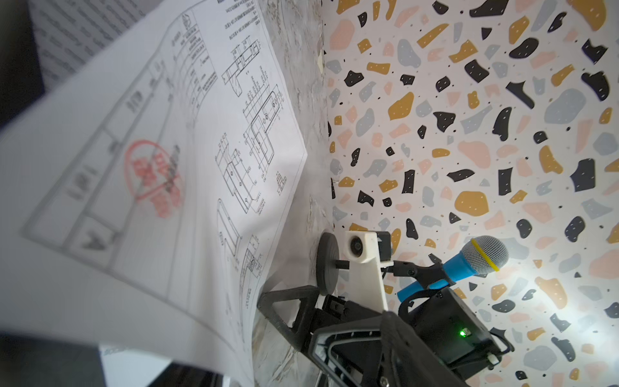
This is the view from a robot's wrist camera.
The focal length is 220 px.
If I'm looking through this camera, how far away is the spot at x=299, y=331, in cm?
About 23.6 cm
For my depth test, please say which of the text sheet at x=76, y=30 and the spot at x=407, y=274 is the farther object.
The spot at x=407, y=274
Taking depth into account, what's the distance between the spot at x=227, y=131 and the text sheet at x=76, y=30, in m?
About 0.088 m
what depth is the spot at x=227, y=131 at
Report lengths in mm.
About 172 mm
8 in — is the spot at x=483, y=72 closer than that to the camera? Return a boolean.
False
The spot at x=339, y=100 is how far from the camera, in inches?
About 20.5 in
